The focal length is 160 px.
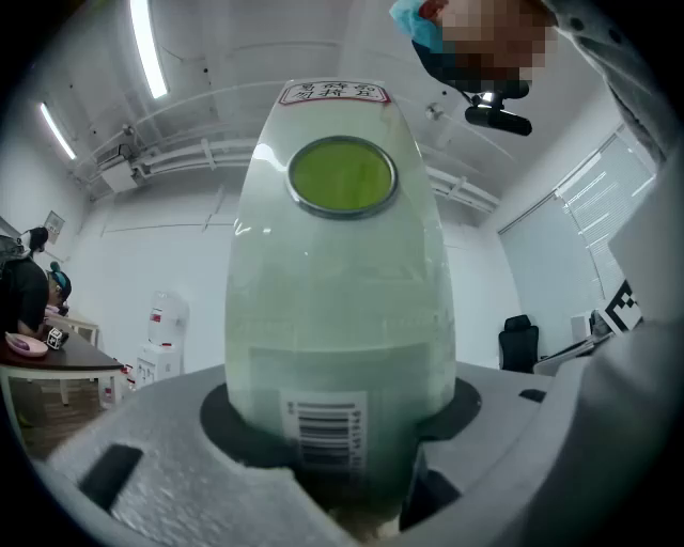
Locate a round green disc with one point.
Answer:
[343, 176]

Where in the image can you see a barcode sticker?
[327,427]

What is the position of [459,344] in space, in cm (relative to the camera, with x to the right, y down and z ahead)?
(123.9, 76.9, 141.2)

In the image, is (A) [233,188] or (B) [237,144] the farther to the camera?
(A) [233,188]

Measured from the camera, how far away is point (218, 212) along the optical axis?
59.41 inches

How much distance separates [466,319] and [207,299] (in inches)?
103.99

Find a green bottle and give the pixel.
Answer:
(343, 287)

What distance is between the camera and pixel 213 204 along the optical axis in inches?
59.21

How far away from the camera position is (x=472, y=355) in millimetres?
1389

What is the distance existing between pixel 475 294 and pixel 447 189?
4.497 ft

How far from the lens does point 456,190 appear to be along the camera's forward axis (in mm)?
1678

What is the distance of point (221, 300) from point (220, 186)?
148.8 cm

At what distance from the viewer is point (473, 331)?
1497mm

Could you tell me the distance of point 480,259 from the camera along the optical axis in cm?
194.0

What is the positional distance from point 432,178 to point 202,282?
2.69 m

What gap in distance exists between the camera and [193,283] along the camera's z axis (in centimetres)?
118.8

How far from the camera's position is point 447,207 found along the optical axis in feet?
7.25

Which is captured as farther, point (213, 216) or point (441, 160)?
point (441, 160)

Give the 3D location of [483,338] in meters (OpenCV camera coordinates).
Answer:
(1.692, 0.790, 1.488)

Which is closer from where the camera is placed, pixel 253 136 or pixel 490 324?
pixel 253 136
